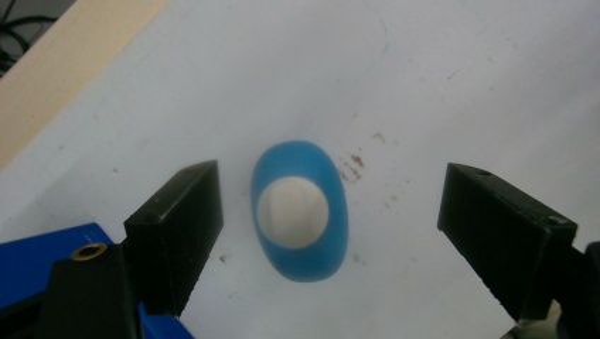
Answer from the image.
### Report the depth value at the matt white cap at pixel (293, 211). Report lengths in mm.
131 millimetres

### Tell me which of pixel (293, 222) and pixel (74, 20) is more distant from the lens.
pixel (74, 20)

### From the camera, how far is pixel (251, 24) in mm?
326 millimetres

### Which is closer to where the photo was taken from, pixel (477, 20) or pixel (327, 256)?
pixel (327, 256)

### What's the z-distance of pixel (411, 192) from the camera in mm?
319 millimetres

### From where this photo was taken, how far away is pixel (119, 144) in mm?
339 millimetres

